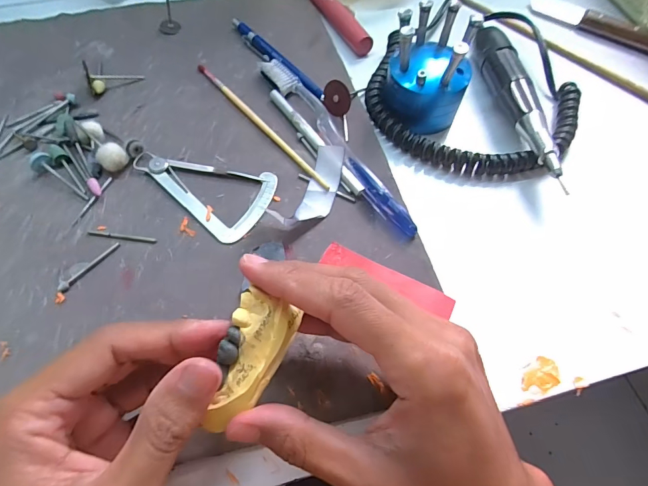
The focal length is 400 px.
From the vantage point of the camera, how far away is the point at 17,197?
0.267 meters

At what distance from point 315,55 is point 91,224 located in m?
0.226

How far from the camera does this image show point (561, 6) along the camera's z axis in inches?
15.39

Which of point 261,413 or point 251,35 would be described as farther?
point 251,35

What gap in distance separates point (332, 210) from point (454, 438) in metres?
0.166

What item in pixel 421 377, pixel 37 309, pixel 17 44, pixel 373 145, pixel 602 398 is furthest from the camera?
pixel 602 398

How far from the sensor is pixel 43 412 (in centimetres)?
13.4

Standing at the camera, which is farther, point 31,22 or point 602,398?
point 602,398

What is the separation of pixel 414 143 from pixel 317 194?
0.268 ft

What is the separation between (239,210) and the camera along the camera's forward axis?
0.266m

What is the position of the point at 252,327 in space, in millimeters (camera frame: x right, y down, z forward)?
(-28, 34, 155)

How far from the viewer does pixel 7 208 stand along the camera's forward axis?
26.2 cm

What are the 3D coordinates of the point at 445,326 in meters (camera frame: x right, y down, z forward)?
(0.051, 0.035, 0.164)

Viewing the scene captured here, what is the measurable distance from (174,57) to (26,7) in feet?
0.521

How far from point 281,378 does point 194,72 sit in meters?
0.260

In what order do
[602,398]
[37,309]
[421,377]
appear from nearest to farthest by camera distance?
[421,377] → [37,309] → [602,398]

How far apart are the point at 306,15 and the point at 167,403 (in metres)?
0.365

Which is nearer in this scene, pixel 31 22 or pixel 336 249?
pixel 336 249

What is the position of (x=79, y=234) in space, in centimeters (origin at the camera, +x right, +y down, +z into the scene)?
(-15.5, -0.5, 25.4)

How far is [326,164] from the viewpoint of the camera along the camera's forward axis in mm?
283

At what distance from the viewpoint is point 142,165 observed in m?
0.283

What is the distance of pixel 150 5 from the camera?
1.231 ft

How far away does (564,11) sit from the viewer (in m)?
0.389
